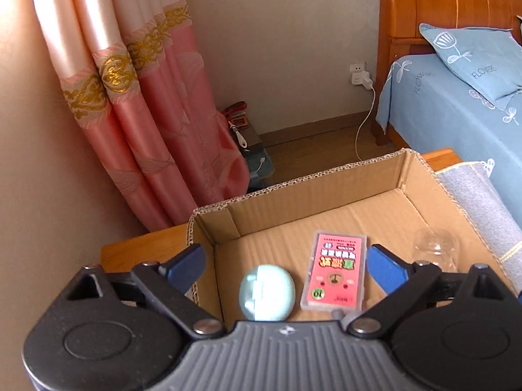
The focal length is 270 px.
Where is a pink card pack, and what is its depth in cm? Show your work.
Position in the image: (335, 280)
Opposite edges: (308, 269), (364, 274)
Span in the image = √((364 − 308)² + (274 − 269)²) = 56 px
Real span ≈ 5.4 cm
Depth = focal length × real span / span in the image = 270 × 5.4 / 56 = 26.0 cm
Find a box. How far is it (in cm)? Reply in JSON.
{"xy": [383, 198], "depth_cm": 32.0}
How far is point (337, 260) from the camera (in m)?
0.255
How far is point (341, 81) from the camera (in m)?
1.166
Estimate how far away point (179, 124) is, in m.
0.470
